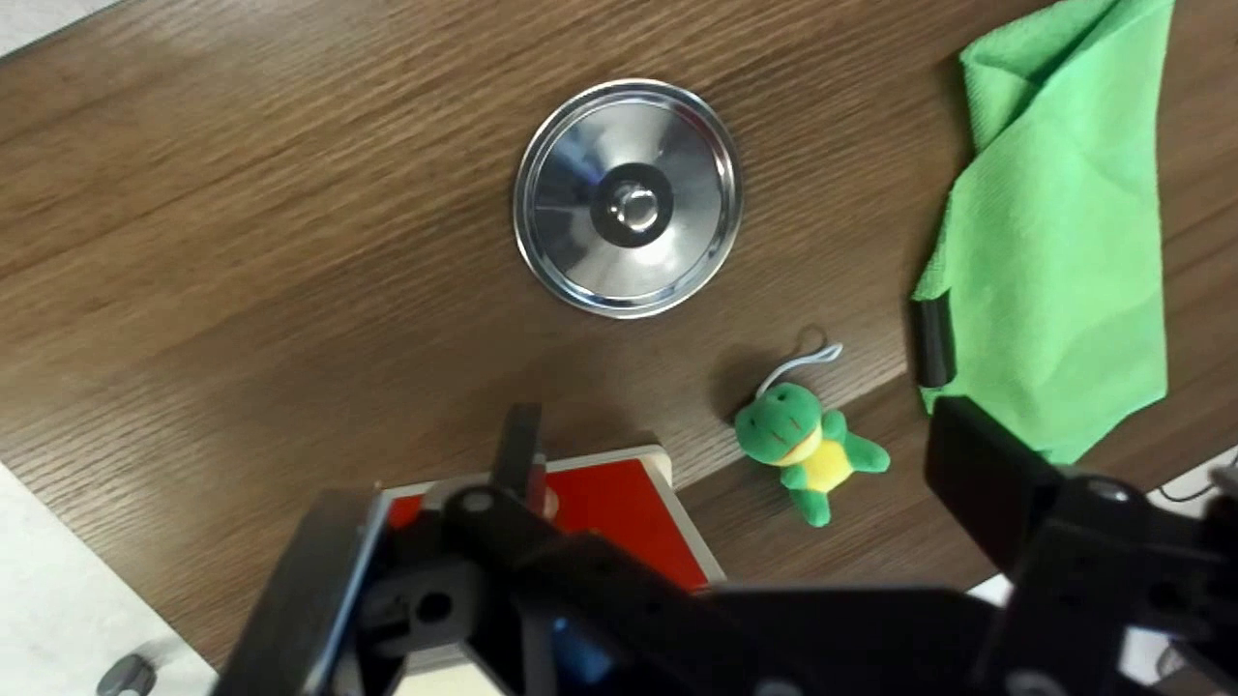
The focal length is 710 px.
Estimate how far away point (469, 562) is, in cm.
11.0
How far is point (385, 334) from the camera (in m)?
0.288
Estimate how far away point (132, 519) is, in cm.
29.5
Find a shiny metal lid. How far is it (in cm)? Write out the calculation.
Location: (630, 191)
Edges: (591, 311), (666, 84)
Size in pixels = sqrt((666 - 591)^2 + (311 - 84)^2) = 239 px
True size: about 9.5 cm
Distance = focal length * true size / size in pixels = 710 * 9.5 / 239 = 28.2 cm
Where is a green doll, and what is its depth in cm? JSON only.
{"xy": [793, 436], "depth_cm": 31.1}
